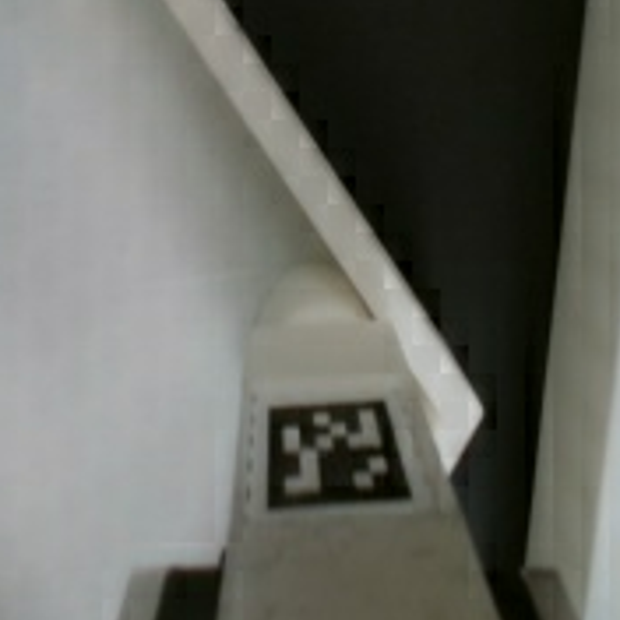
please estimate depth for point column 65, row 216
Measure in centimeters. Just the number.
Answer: 13.6
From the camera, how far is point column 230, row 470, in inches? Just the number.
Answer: 5.9
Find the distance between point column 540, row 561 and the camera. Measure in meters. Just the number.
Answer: 0.150
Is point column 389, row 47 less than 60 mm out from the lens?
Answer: no
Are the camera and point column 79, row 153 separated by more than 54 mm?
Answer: yes
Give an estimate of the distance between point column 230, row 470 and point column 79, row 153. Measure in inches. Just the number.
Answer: 2.3
